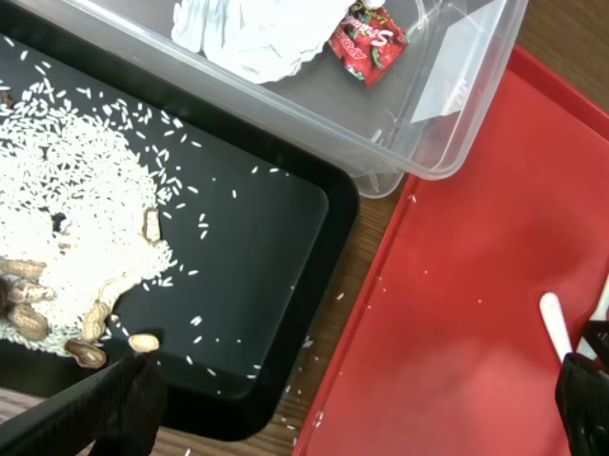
Query: Would you say the red tray seen at (503, 234) is left or right of the gripper?
A. right
B. left
Result: A
Query: Forward distance along the approach axis, fingertips to the red tray seen at (503, 234)?
A. 0.254m
B. 0.137m
Result: A
